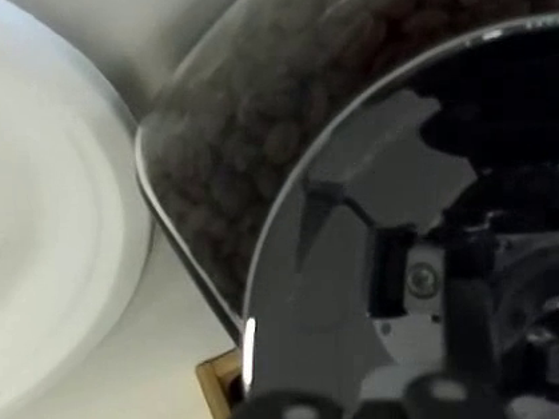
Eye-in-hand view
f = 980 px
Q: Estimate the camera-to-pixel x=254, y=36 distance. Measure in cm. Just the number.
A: 23.7
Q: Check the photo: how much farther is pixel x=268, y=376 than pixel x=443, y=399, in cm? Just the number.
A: 7.6
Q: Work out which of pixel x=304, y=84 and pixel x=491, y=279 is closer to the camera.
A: pixel x=491, y=279
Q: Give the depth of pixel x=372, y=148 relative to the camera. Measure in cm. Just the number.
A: 18.5
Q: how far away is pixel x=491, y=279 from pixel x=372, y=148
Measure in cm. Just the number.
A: 3.4
